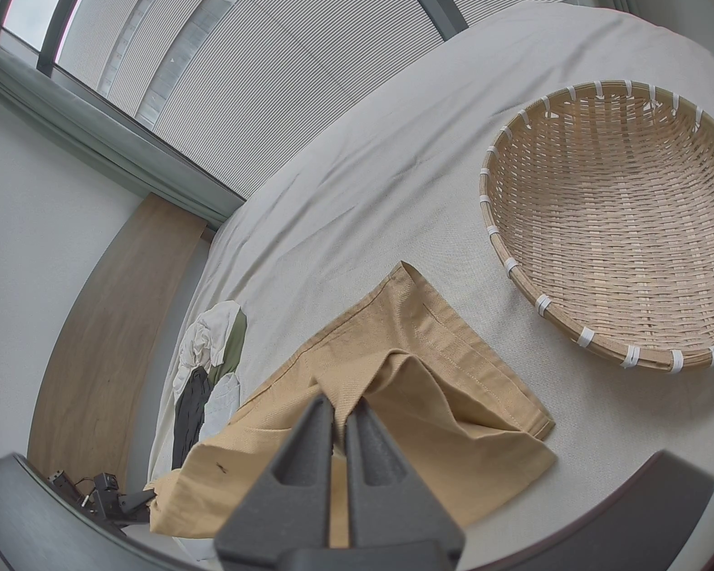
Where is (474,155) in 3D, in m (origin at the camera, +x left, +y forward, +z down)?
(-0.177, 0.300, -0.187)

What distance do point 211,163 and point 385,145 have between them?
3.541 ft

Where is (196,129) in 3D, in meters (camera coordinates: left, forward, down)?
(0.798, 0.874, -0.782)

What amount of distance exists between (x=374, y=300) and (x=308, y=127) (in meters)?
1.030

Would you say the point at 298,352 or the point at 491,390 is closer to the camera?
the point at 491,390

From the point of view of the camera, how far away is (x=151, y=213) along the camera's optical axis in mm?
949

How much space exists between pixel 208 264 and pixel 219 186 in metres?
0.434

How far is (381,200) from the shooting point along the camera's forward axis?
0.391m

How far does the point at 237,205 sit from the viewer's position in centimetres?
117.6

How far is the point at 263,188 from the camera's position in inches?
39.28

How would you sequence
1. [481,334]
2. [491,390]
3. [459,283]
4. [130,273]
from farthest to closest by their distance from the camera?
[130,273] → [459,283] → [481,334] → [491,390]

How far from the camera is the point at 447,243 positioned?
10.90 inches

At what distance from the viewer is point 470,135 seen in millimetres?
322

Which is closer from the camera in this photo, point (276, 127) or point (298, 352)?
point (298, 352)

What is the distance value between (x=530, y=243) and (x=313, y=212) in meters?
0.452

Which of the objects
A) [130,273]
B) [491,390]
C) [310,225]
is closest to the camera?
[491,390]

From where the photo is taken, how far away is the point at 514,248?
19.0 cm

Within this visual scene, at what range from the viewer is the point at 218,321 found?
0.528 metres

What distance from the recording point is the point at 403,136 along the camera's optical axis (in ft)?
1.456

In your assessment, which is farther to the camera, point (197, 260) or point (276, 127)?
point (197, 260)

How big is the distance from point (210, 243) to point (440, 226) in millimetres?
1371

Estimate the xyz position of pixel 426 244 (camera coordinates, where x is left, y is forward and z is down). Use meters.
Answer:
(-0.090, 0.297, -0.052)

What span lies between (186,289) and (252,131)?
85.8 centimetres
